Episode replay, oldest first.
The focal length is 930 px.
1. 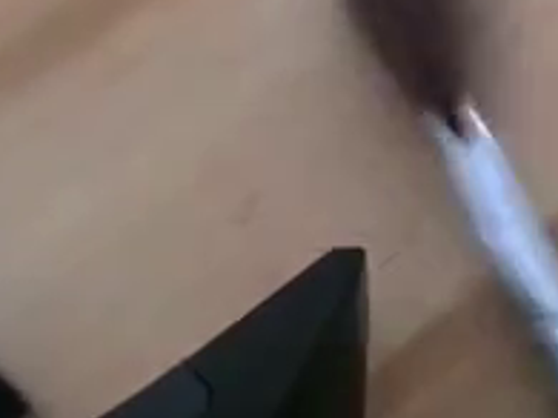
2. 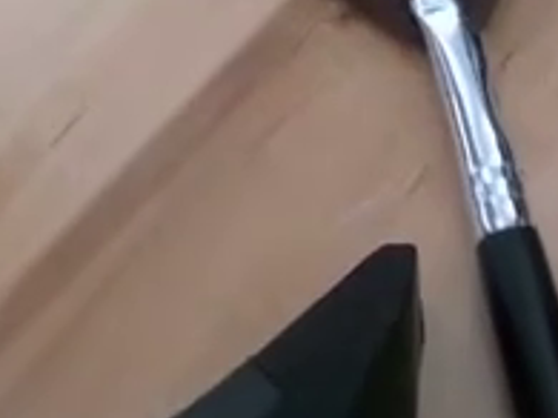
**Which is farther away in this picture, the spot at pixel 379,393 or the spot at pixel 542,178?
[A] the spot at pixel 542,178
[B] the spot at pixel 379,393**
A

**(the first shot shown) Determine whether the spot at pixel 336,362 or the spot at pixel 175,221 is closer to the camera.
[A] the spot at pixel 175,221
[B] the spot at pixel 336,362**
B

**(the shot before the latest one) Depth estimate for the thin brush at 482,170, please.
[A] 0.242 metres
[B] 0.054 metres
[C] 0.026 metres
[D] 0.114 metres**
D

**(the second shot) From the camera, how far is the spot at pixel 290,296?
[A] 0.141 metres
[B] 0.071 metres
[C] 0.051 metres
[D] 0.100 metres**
D

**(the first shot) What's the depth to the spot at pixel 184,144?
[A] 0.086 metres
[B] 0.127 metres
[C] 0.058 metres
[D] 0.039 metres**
B

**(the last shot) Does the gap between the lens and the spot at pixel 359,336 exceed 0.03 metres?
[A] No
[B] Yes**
B

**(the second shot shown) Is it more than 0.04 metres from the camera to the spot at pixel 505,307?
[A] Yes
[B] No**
A

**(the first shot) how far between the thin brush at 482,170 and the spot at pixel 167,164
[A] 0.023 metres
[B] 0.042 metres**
B

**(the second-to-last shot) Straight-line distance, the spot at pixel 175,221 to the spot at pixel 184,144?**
0.011 metres.

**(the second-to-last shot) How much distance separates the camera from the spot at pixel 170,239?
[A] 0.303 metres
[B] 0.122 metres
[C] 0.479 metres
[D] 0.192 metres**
B

